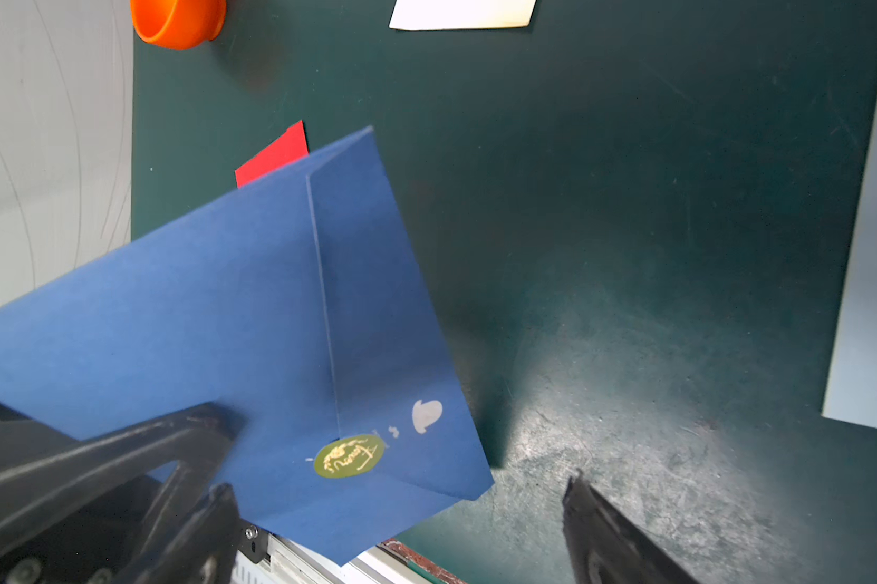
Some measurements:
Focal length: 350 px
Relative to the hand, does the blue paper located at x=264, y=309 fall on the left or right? Left
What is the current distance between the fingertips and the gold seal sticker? 5.9 centimeters
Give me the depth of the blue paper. 9.6 centimeters
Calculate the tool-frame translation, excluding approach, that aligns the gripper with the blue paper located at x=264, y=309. Left 3.6 centimeters, then up 4.4 centimeters
